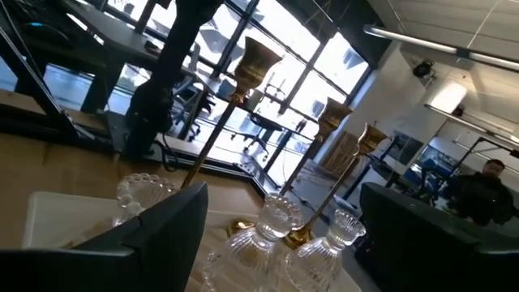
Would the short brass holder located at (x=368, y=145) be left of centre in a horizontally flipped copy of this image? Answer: Yes
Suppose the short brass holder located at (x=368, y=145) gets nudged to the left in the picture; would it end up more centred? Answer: Yes
